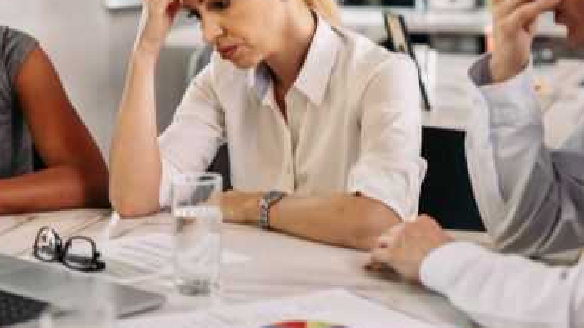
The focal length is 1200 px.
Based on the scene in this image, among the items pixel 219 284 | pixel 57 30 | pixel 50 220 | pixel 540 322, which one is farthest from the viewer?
pixel 57 30

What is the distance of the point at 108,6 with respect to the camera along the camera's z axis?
520cm

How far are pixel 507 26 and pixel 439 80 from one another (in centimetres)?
203

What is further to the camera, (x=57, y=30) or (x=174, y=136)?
(x=57, y=30)

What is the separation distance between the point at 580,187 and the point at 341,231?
1.19ft

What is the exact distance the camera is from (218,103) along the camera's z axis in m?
2.34

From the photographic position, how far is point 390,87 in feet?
6.86

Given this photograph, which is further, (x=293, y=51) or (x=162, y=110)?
(x=162, y=110)

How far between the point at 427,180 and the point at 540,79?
1404mm

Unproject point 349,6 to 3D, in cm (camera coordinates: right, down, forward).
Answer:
(28, -77, 590)

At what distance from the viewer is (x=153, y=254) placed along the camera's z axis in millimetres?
1734

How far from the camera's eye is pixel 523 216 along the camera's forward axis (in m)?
1.76

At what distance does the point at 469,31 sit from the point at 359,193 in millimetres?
3281

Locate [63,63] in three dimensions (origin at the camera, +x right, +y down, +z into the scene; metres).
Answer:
(-0.96, -0.42, 4.98)

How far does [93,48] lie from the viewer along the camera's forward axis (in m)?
5.16

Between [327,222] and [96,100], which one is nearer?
[327,222]

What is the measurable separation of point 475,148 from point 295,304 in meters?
0.46

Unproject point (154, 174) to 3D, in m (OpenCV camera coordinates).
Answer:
(-0.24, 0.02, 2.07)

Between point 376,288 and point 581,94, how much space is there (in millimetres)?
2220

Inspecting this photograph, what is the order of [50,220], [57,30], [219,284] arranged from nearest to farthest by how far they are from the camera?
[219,284] → [50,220] → [57,30]

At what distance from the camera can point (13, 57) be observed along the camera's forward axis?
7.55 ft

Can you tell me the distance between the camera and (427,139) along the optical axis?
2.41m

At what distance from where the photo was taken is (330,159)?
2196 millimetres
